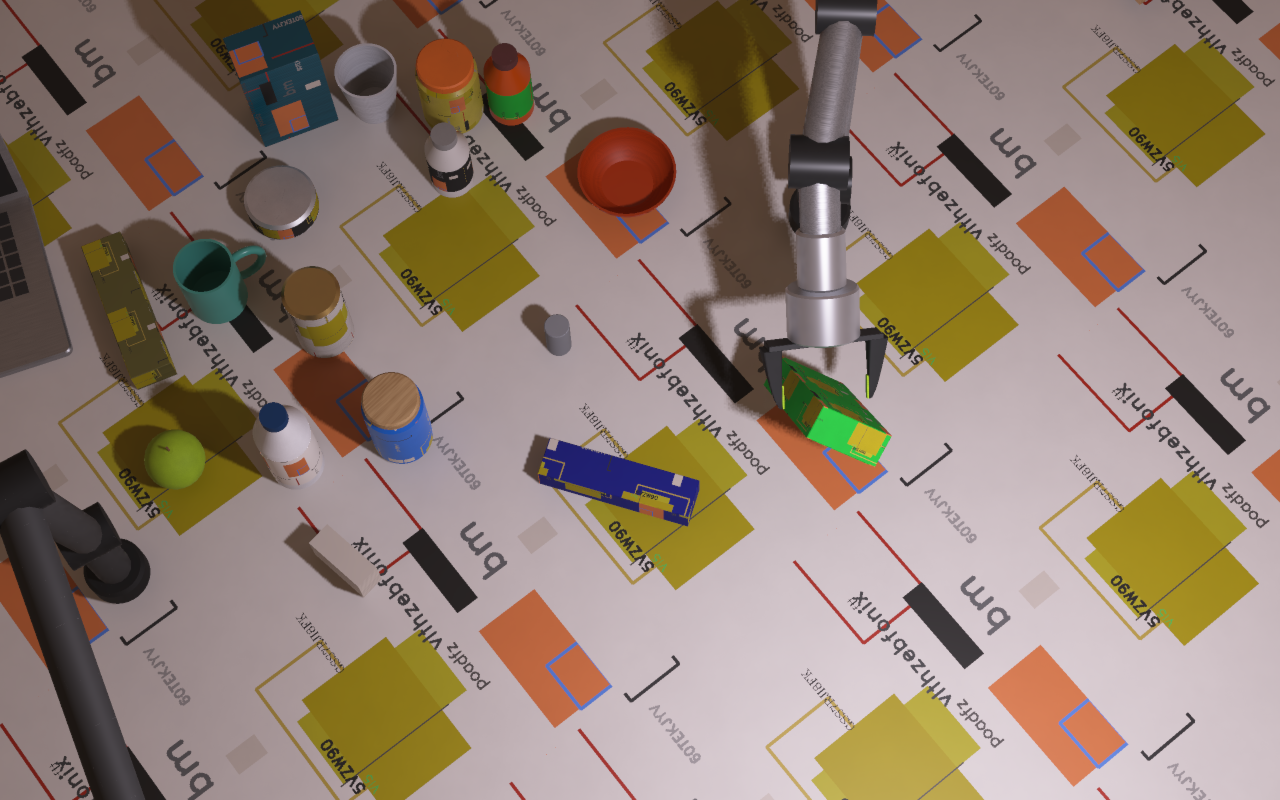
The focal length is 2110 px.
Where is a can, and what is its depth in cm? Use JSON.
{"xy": [281, 202], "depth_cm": 248.5}
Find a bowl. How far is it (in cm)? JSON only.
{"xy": [626, 172], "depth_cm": 252.8}
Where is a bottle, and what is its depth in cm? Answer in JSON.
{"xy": [288, 446], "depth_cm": 228.4}
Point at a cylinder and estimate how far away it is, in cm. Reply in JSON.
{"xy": [557, 335], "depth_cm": 239.7}
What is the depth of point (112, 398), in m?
2.439
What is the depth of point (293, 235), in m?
2.497
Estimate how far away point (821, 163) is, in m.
2.118
